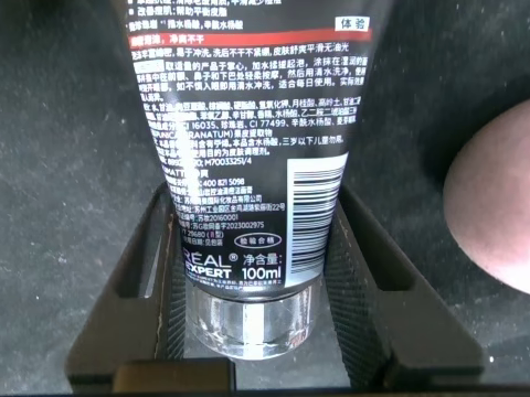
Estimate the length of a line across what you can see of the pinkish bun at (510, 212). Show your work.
Physical span ≈ 5.5 cm
Endpoints: (510, 109), (510, 286)
Span in the image = 286 − 109 = 177 px
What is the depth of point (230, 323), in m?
0.10
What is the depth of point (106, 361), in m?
0.07
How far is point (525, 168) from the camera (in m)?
0.10
